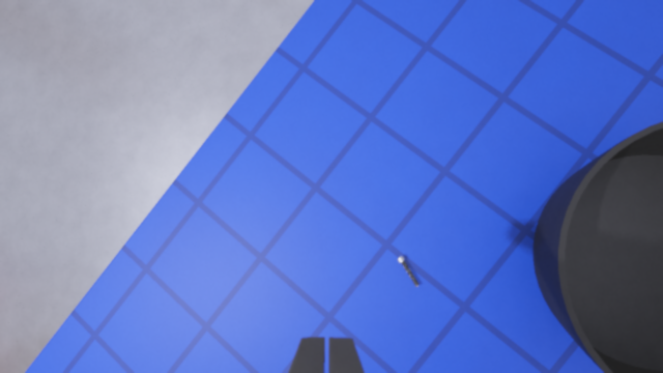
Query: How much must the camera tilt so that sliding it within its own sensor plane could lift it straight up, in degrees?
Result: 80
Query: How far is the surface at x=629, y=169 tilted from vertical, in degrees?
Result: 90
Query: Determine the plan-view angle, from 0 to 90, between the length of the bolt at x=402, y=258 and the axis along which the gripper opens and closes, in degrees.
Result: 58
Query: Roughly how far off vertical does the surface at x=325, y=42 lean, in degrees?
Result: 90
